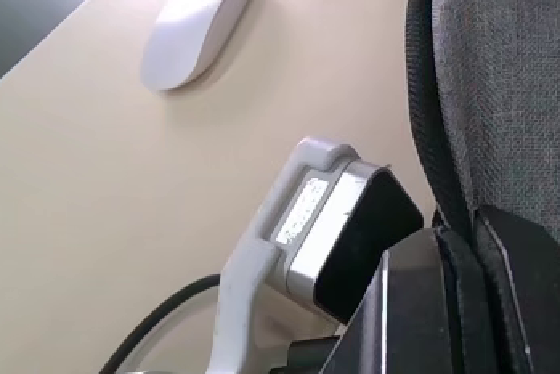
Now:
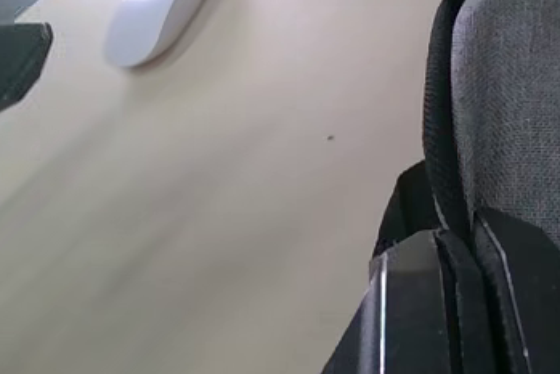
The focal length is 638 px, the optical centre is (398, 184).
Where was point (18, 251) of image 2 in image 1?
[62, 285]
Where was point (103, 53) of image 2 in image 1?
[137, 76]
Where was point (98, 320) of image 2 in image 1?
[151, 361]
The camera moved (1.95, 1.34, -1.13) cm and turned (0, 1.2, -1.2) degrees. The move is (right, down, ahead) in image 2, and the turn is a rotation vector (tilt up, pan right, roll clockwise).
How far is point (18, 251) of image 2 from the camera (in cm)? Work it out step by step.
Match in image 1: (62, 285)
Lens distortion: small
With the camera's turn undone = (62, 285) rotated by (0, -1.2, 1.2) degrees = (43, 279)
Shift in y = 279 - 251 = 28 px
Pixels from centre = 279 - 184 = 95 px
Depth = (focal length · move down - pixels from centre · move ahead) / shift = (638 · 1.34 - 95 · (-1.13)) / 28 = (854.92 - (-107.35)) / 28 = 962.27 / 28 = 34.4 cm
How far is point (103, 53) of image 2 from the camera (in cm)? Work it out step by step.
Match in image 1: (137, 76)
Lens distortion: small
With the camera's turn undone = (137, 76) rotated by (0, -1.2, 1.2) degrees = (124, 69)
Shift in x = 124 - 103 = 21 px
Pixels from centre = 124 - 398 = -274 px
Depth = (focal length · move right - pixels from centre · move ahead) / shift = (638 · 1.95 - (-274) · (-1.13)) / 21 = (1244.1 - 309.62) / 21 = 934.48 / 21 = 44.5 cm
